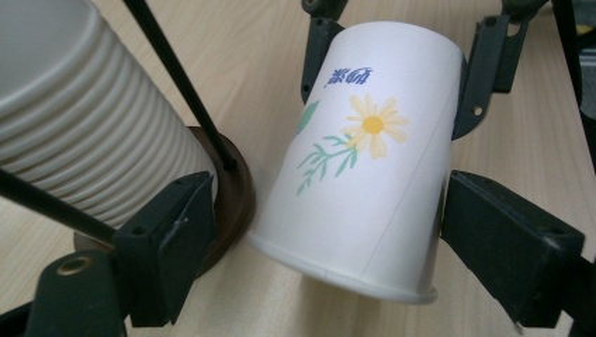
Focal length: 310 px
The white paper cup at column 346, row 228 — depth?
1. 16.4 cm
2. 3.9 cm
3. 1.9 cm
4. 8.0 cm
4.
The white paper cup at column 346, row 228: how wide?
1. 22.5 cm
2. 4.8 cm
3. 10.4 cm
2.
